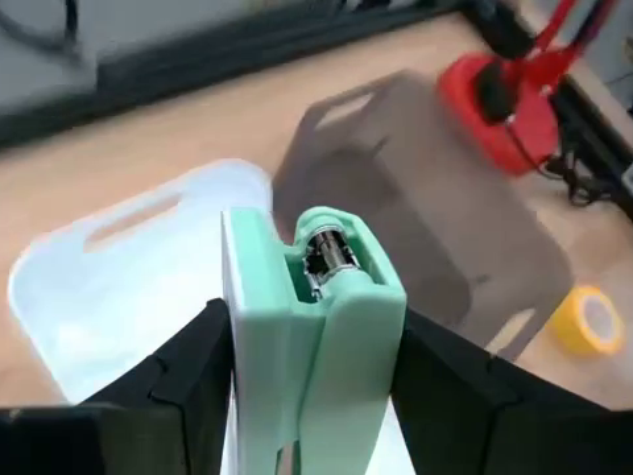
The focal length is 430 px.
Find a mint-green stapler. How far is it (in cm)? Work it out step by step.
Position in the image: (313, 290)
Edge pixels: (235, 342), (398, 340)
Span in the image = sqrt((398 - 235)^2 + (342 - 340)^2) = 163 px
Real span ≈ 3.2 cm
Depth = focal length * real span / span in the image = 430 * 3.2 / 163 = 8.4 cm
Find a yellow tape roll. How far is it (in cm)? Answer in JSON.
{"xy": [586, 323], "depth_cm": 36.8}
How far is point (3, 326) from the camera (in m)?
0.234
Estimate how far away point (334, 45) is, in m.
0.419
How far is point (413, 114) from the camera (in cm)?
36.1
